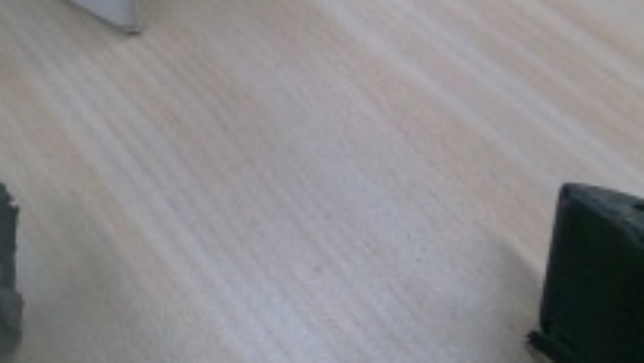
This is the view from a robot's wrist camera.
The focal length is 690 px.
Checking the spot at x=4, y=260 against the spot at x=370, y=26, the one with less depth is the spot at x=4, y=260.
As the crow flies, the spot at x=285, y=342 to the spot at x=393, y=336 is 1.6 centimetres.
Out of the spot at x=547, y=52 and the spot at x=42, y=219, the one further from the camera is the spot at x=547, y=52.
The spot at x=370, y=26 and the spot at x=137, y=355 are 7.6 centimetres apart.
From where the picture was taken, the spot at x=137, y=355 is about 9.9 centimetres away.
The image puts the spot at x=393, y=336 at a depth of 10.6 centimetres.
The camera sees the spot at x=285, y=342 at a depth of 10.3 centimetres.
